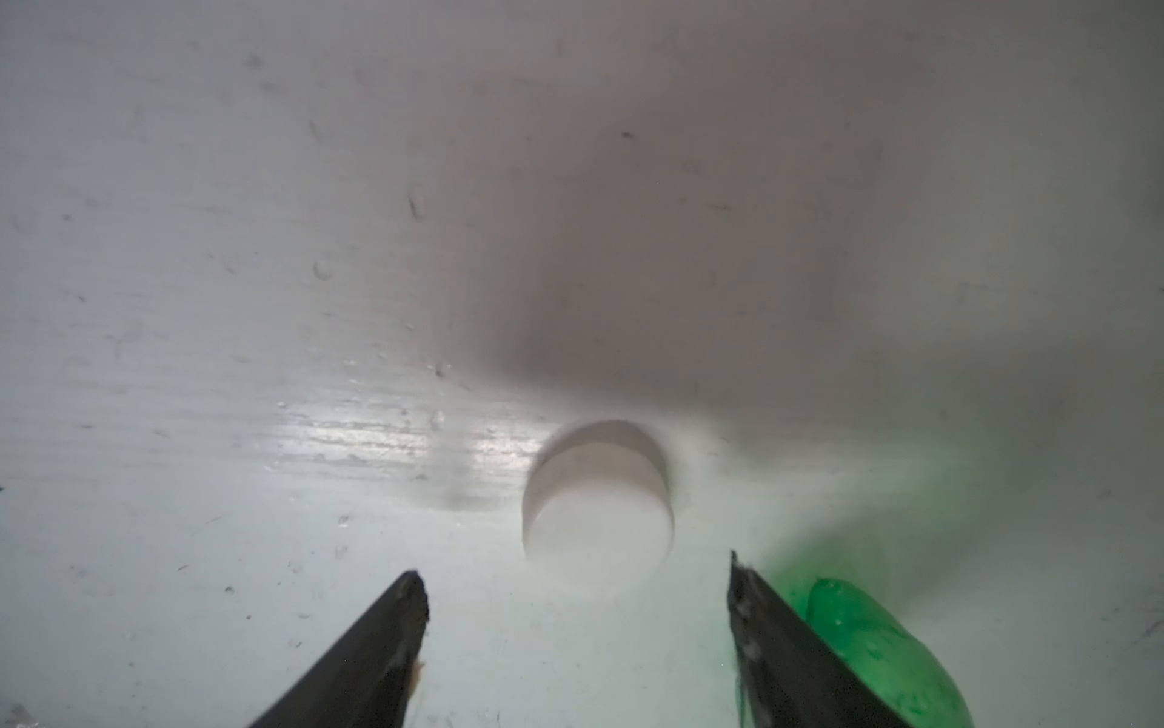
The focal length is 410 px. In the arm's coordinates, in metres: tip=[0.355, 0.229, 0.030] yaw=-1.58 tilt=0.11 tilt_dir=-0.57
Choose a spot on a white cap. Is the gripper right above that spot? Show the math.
White cap: pixel (598, 505)
Where the gripper would land: (578, 544)
Offset right in the picture ≈ 0.005 m
Offset up in the picture ≈ 0.011 m
Picture right, in the arm's axes = (cos(yaw), sin(yaw)) = (cos(-1.58), sin(-1.58)) = (-0.009, -1.000)
Picture up, in the arm's axes = (-sin(yaw), cos(yaw)) = (1.000, -0.009)
Move = offset right * picture right + offset up * picture up = 0.005 * (-0.009, -1.000) + 0.011 * (1.000, -0.009) = (0.011, -0.005) m
Goal = tip + move = (0.355, 0.229) + (0.011, -0.005) = (0.366, 0.224) m
Length of the move = sqrt(0.011^2 + (-0.005)^2) = 0.012 m
Lined up (within 0.02 m)? 0.012 < 0.02, so yes
